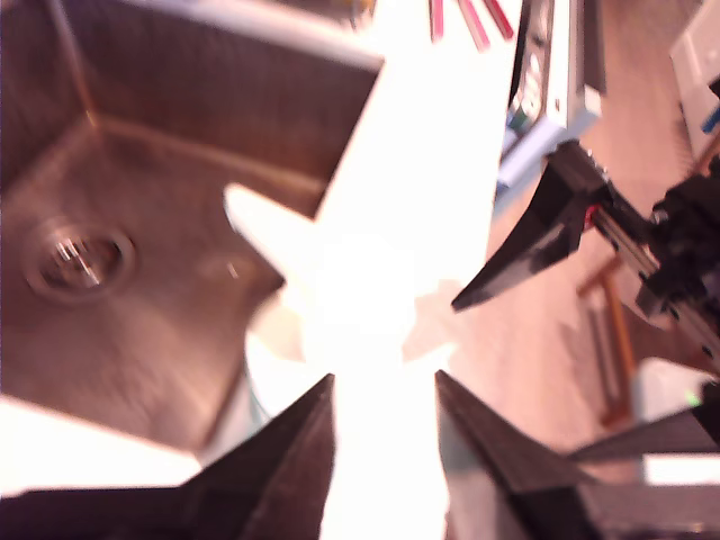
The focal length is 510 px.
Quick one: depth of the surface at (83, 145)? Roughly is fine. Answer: 0.7 metres
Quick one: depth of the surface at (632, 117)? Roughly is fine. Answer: 2.2 metres
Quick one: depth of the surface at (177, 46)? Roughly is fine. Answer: 0.6 metres
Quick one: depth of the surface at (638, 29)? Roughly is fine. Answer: 2.8 metres
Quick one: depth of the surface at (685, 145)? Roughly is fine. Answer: 2.2 metres
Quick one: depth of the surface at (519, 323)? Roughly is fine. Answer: 1.4 metres
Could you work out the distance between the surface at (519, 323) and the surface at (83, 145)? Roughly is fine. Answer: 1.1 metres
